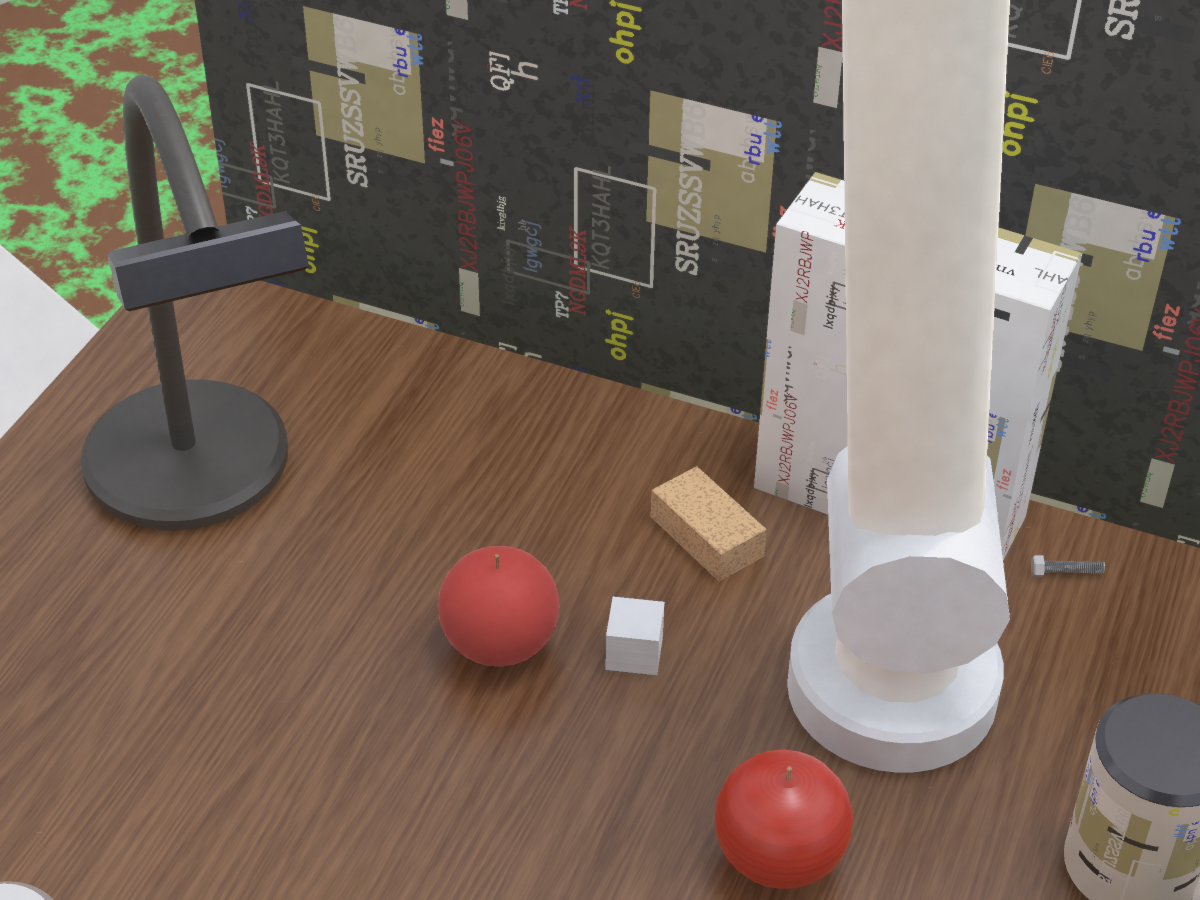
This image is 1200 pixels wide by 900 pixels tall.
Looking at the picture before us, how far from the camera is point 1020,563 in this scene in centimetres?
132.2

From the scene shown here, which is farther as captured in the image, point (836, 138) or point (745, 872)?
point (836, 138)

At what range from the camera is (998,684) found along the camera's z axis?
1.208m

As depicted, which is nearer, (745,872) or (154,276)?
(154,276)

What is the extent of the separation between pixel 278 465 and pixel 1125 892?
594mm

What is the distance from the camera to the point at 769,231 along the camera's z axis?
1.429 m

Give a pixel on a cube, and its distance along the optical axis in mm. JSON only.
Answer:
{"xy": [634, 635], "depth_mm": 1234}

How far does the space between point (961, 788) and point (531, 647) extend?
26.1 centimetres

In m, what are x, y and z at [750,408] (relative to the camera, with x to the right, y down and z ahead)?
(0.112, -0.031, 1.545)

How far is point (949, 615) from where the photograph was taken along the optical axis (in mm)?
1119

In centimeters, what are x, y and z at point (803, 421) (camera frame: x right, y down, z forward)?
(12.8, -1.8, 130.8)

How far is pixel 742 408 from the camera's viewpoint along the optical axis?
5.079 ft

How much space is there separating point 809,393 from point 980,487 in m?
0.211

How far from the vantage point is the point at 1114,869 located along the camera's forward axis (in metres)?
1.106

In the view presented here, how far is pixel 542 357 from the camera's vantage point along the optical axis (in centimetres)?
159.6

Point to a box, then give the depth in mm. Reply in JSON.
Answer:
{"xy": [708, 523], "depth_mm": 1309}

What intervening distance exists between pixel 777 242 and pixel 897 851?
0.357 m

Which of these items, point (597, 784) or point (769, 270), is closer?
point (597, 784)

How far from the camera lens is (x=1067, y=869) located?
1.148m
